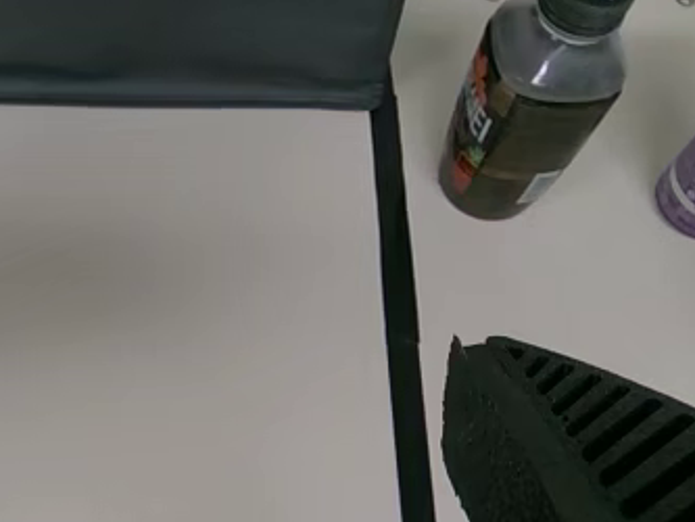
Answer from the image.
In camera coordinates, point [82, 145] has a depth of 20 inches.
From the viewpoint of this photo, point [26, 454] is 16 inches away.
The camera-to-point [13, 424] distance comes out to 17 inches.
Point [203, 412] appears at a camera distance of 17 inches.
